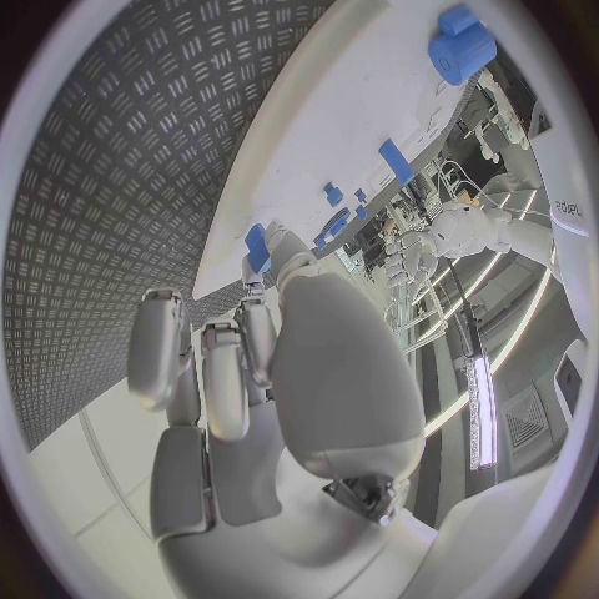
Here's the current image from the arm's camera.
* **the point at column 411, row 139 camera distance:** 16.4 cm
* **the point at column 200, row 159 camera distance:** 6.5 cm
* **the point at column 312, row 189 camera distance:** 12.4 cm
* **the point at column 391, row 151 camera distance:** 12.1 cm
* **the point at column 225, row 250 camera distance:** 13.6 cm
* **the point at column 166, row 165 camera distance:** 5.5 cm
